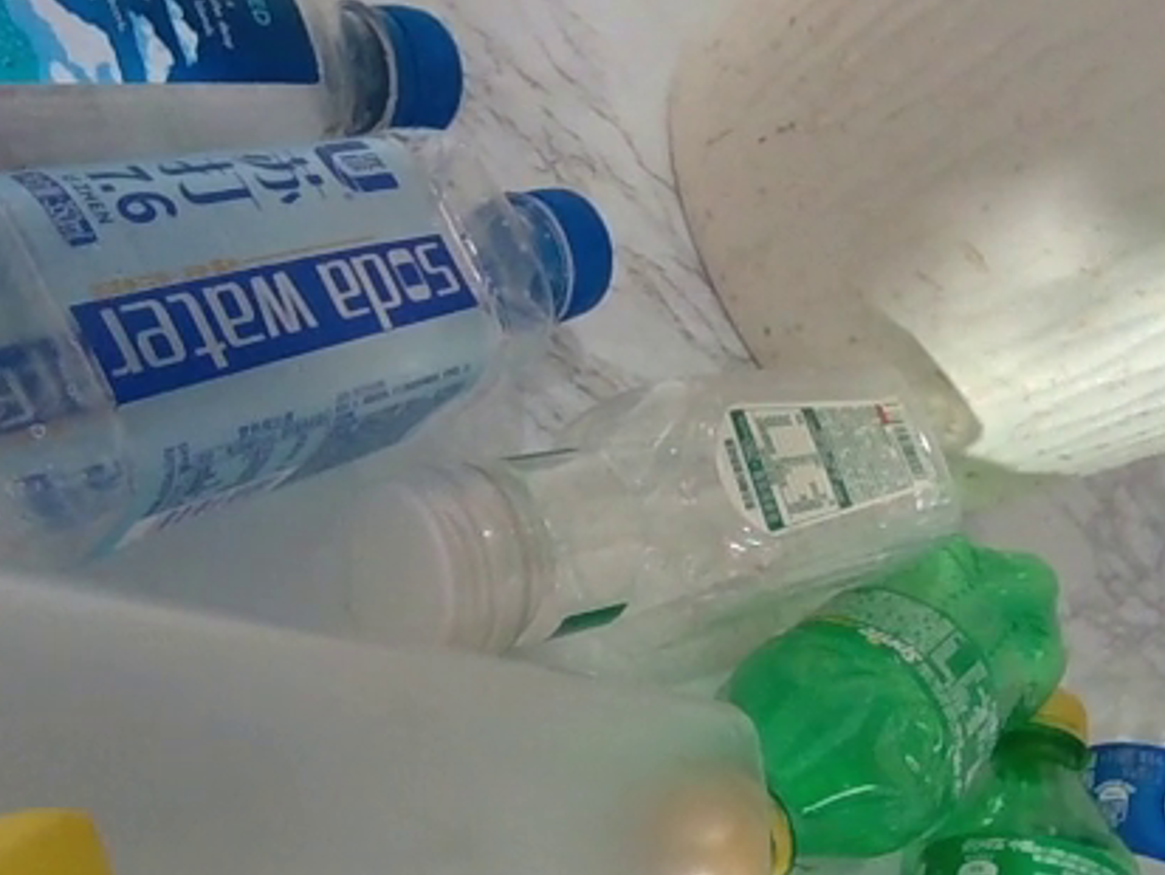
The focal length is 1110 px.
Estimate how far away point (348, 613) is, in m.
0.233
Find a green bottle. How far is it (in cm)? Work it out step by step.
Position in the image: (887, 698)
Opposite edges: (861, 589), (960, 788)
Apparent size = √((960 - 861)² + (788 - 589)²) = 222 px
Real size ≈ 5.6 cm
Distance from the camera = focal length · real size / apparent size = 1110 · 5.6 / 222 = 28.0 cm
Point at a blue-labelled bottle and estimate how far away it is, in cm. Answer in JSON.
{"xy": [32, 365], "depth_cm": 15.6}
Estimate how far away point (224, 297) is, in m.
0.178
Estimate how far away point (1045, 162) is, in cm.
28.2
